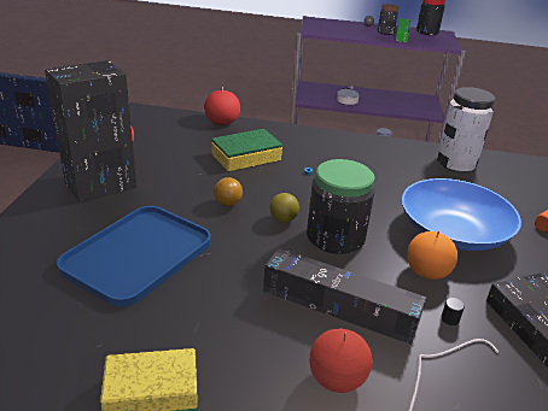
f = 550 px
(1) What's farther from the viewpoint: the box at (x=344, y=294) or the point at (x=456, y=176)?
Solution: The point at (x=456, y=176).
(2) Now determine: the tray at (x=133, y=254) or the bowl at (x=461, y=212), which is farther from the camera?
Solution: The bowl.
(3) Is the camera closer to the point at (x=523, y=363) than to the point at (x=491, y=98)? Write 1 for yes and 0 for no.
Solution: 1
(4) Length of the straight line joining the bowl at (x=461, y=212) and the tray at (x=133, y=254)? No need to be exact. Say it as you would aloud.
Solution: Four hundred ninety-three millimetres.
